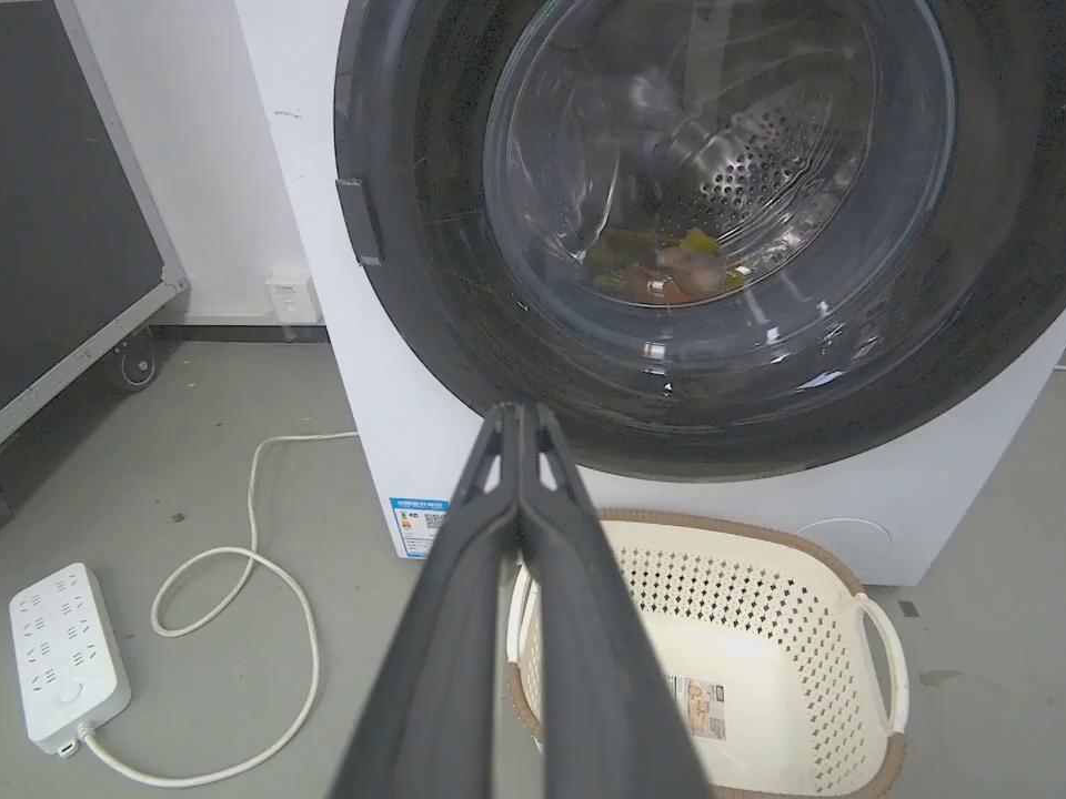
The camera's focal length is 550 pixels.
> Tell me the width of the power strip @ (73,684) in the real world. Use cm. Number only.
10.9
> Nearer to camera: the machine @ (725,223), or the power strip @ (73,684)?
machine
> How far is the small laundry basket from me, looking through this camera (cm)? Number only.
57.7
